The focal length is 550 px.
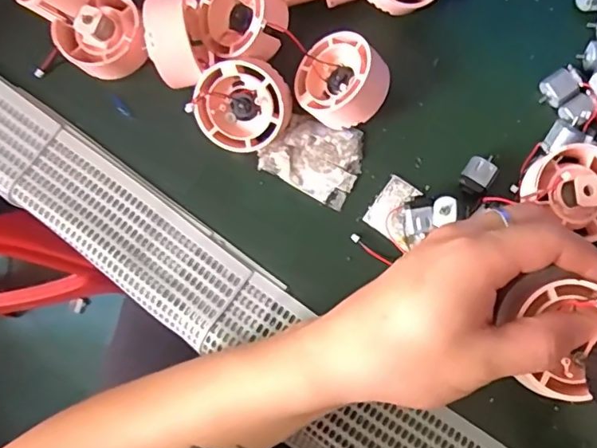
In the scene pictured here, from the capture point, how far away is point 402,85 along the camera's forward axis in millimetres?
355

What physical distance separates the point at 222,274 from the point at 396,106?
0.156 m

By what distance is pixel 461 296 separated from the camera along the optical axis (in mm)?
223

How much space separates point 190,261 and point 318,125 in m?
0.120

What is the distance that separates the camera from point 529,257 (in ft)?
0.748

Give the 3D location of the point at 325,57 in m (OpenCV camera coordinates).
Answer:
(0.019, -0.105, 0.345)

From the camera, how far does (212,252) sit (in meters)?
0.366

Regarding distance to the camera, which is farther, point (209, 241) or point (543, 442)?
point (209, 241)

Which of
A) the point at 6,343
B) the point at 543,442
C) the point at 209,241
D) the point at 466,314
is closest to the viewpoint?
the point at 466,314

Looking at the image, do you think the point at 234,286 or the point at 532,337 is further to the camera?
the point at 234,286

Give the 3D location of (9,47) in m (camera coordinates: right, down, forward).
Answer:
(-0.191, -0.121, 0.405)

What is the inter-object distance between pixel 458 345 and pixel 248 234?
7.05 inches

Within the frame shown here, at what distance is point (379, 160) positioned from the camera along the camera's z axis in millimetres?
352

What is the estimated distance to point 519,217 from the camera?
0.254 m

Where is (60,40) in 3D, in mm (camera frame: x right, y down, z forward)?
(-150, -120, 382)

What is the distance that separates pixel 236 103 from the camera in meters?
0.349

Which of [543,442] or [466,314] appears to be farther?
[543,442]

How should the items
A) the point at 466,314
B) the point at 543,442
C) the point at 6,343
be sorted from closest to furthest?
the point at 466,314, the point at 543,442, the point at 6,343

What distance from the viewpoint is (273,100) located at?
0.340 meters

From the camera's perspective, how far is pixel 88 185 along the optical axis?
38.9 centimetres

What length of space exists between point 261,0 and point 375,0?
0.072 meters

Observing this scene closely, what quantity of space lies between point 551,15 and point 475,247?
0.204 m

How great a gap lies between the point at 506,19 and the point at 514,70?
0.037 m
